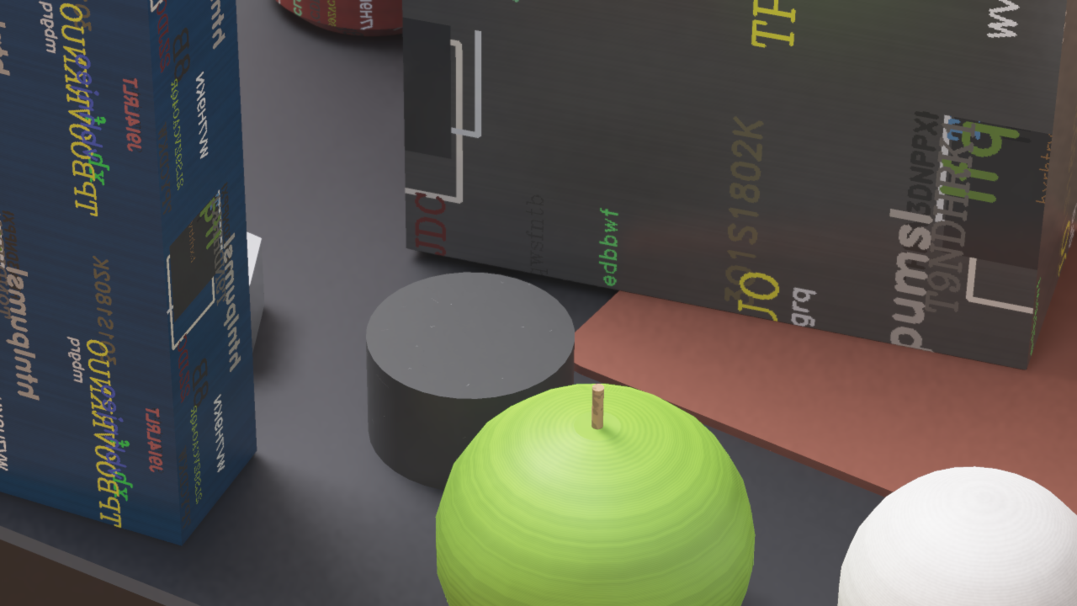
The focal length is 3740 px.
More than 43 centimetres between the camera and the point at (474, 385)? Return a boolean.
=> True
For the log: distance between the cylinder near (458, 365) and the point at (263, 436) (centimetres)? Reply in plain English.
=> The vector from the cylinder near (458, 365) to the point at (263, 436) has a length of 5.4 centimetres.
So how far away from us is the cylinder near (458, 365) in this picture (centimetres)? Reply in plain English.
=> From where the picture was taken, the cylinder near (458, 365) is about 85.5 centimetres away.
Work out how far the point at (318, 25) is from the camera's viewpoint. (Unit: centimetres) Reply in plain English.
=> From the lens, the point at (318, 25) is about 101.8 centimetres away.
